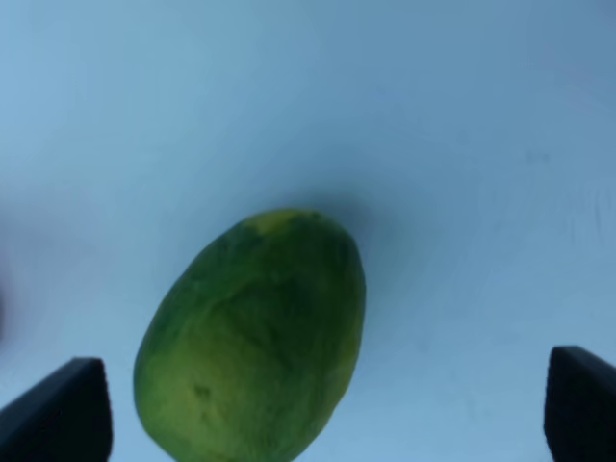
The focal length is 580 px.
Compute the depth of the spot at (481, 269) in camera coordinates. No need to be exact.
0.21 m.
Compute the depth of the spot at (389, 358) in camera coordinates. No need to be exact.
0.21 m.
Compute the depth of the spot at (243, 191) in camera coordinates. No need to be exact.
0.20 m.
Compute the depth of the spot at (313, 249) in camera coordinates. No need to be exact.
0.16 m.
